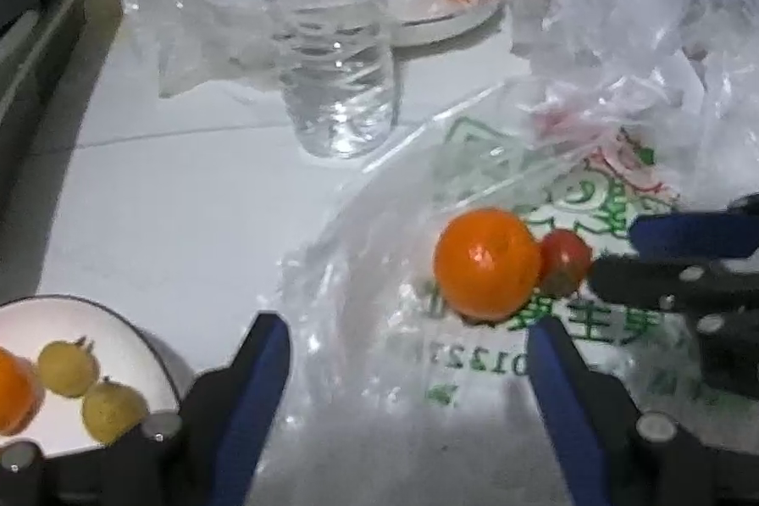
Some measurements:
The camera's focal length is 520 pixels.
Consider the orange at (484, 266). Is the white plate at (24, 324) to its right or its left in the image?
Left.
Robot gripper fingers open to 0.02 metres: is the orange at (484, 266) too wide to fit between them? Write 1 for yes and 0 for no.
1
